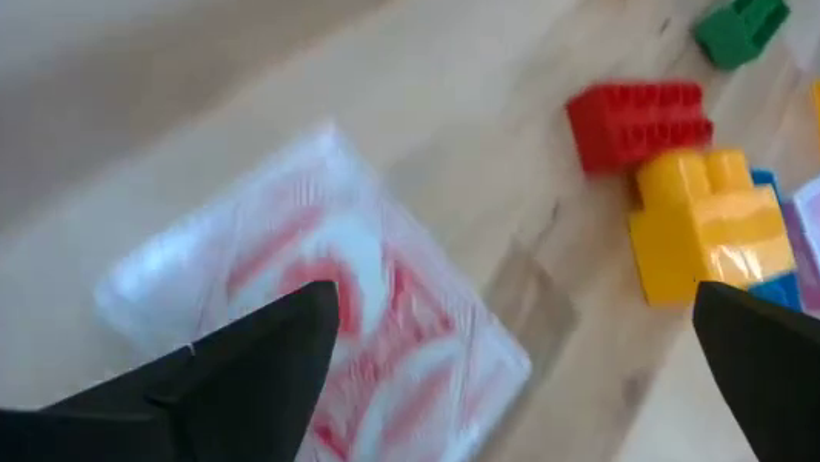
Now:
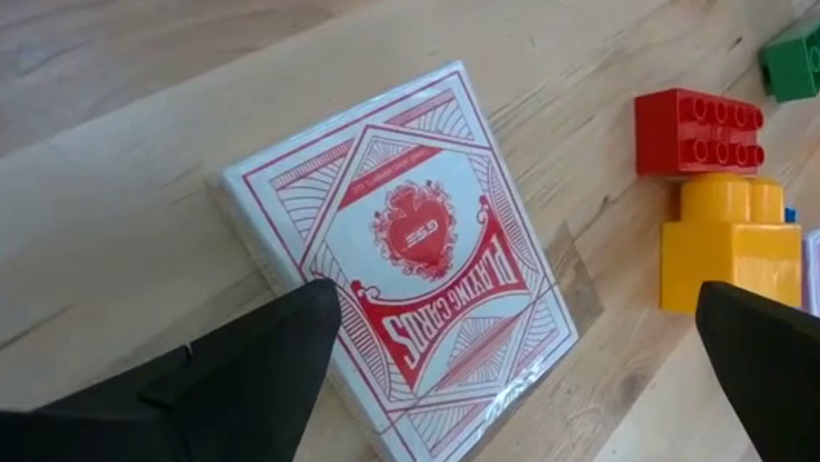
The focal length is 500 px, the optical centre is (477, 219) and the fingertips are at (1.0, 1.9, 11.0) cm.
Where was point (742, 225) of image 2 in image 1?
[704, 200]
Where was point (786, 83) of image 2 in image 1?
[727, 52]
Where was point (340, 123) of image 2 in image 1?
[213, 213]
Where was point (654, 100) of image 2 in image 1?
[583, 100]
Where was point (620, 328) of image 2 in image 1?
[607, 333]
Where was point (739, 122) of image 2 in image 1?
[674, 101]
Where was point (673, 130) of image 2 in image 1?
[605, 123]
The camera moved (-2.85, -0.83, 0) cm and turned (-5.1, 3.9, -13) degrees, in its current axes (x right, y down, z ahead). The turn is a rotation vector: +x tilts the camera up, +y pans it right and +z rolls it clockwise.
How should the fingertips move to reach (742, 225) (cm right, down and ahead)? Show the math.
In image 1: (704, 200)
Lens distortion: small
With the camera's turn undone = (704, 200) rotated by (5.1, -3.9, 13) degrees = (668, 203)
Disparity in x = 668 - 742 = -74 px
Pixels from centre = 668 - 477 = 191 px
Depth = (focal length · move right - pixels from centre · move ahead) / disparity = (500 · (-2.85) - 191 · 0) / (-74) = (-1425 - 0) / (-74) = -1425 / (-74) = 19.3 cm
Right of the camera = (x - centre x) · depth / focal length = (742 - 477) · 19.3 / 500 = 10.2 cm
Down from the camera = (y - centre y) · depth / focal length = (225 - 219) · 19.3 / 500 = 0.2 cm
From the fingertips = (right, down, depth) - fingertips = (10.2, 0.2, 19.3) - (1.0, 1.9, 11.0) = (9.2, -1.7, 8.3) cm
If I closed now, would that point be between the fingertips? no
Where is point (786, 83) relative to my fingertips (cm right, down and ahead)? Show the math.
In image 1: (727, 52)
Lens distortion: small
With the camera's turn undone = (727, 52) rotated by (5.1, -3.9, 13) degrees = (728, 65)
Disparity in x = 728 - 786 = -58 px
Pixels from centre = 728 - 477 = 251 px
Depth = (focal length · move right - pixels from centre · move ahead) / disparity = (500 · (-2.85) - 251 · 0) / (-58) = (-1425 - 0) / (-58) = -1425 / (-58) = 24.6 cm
Right of the camera ≈ 15.5 cm
Down from the camera ≈ -6.7 cm
From the fingertips = (right, down, depth) - fingertips = (15.5, -6.7, 24.6) - (1.0, 1.9, 11.0) = (14.5, -8.6, 13.6) cm
If I closed now, would that point be between the fingertips? no
